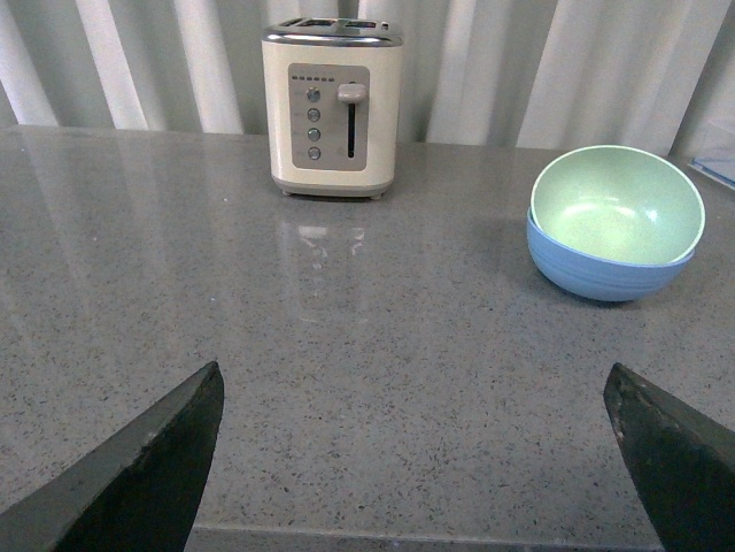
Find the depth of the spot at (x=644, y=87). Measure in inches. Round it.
28 inches
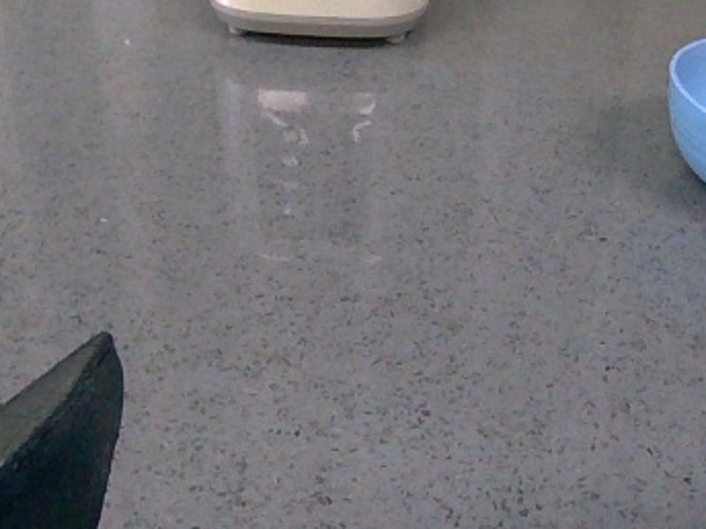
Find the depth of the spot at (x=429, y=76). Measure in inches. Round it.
20 inches
